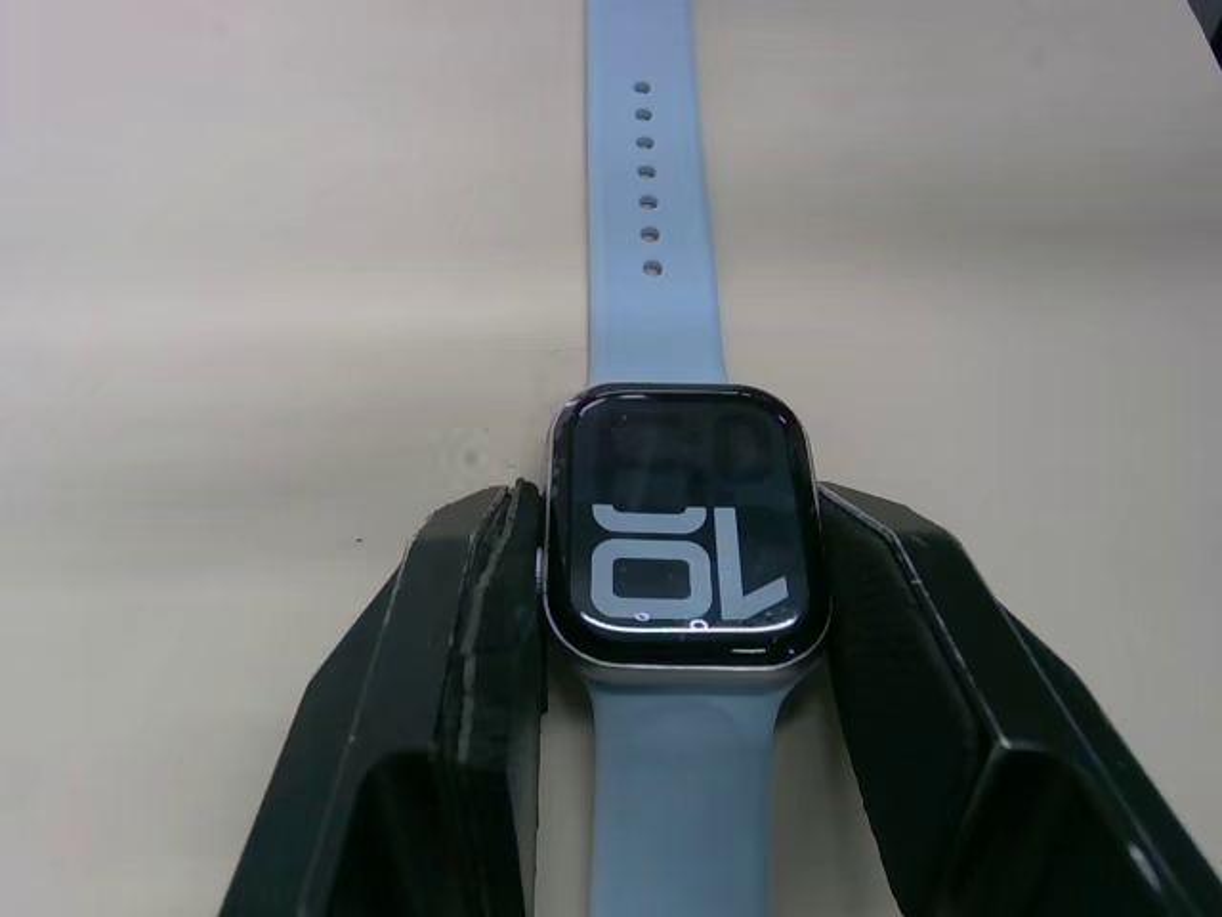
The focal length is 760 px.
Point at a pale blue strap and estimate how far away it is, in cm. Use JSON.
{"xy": [655, 325], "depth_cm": 12.1}
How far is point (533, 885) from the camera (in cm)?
7.9
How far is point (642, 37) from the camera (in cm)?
15.5
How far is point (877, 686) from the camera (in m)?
0.076
